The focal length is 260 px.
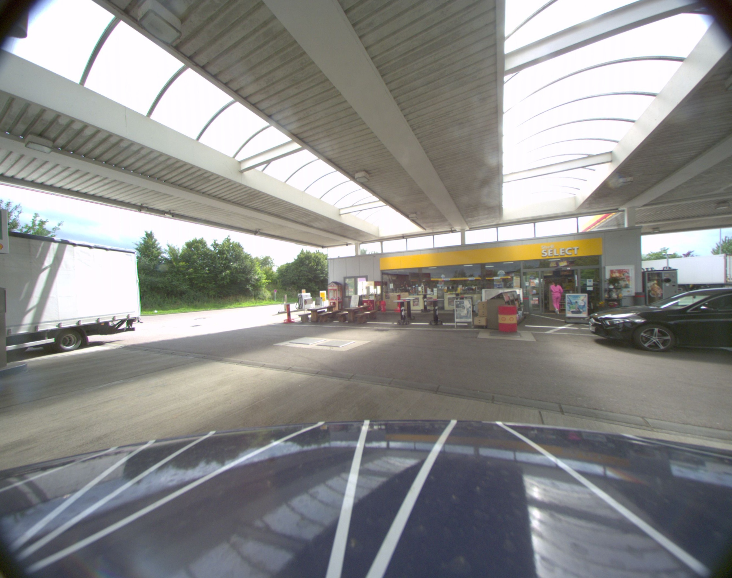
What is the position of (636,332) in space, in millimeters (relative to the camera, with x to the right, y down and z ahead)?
(6397, 956, 6119)

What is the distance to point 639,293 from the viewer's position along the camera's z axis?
11500mm

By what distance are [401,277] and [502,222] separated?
9.19m

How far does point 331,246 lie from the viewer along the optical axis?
63.9ft

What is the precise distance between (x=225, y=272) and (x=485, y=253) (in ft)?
91.0

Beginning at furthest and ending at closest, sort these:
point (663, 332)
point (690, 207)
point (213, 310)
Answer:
point (213, 310) → point (690, 207) → point (663, 332)

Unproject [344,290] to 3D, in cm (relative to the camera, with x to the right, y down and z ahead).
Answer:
(-166, -8, 1876)

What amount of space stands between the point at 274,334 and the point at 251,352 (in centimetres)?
391

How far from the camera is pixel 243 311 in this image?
1016 inches

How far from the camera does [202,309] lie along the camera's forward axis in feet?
86.0

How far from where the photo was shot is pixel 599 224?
47.6 ft

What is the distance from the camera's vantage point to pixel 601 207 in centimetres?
1146

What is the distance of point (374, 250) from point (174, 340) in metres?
57.1

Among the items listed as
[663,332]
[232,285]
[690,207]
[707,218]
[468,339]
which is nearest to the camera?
[663,332]

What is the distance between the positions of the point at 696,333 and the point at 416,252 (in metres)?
11.8

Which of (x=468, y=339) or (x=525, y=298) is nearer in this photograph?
(x=468, y=339)

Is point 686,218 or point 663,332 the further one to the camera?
point 686,218

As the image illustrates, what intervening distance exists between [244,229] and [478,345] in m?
12.4

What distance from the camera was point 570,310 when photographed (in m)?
10.3

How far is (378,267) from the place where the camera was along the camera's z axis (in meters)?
17.5

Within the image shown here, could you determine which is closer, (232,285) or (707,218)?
(707,218)

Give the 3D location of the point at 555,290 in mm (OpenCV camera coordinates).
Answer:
(9474, -75, 12962)

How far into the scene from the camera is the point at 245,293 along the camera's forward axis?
3420 centimetres
